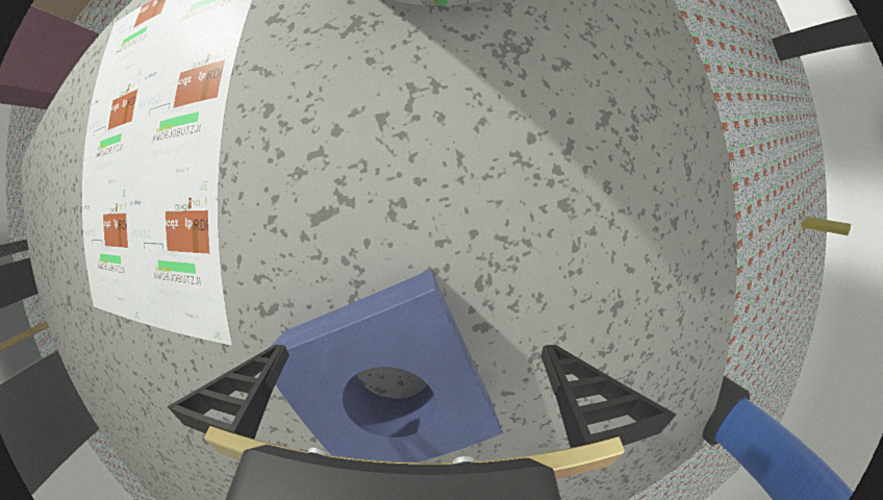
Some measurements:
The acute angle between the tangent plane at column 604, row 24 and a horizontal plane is 0 deg.
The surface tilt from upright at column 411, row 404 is 0 deg.
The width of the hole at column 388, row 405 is 1.9 inches.
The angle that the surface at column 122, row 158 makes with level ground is 0 deg.
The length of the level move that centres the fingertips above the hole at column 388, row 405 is 1.8 inches.
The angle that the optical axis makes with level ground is 80 deg.
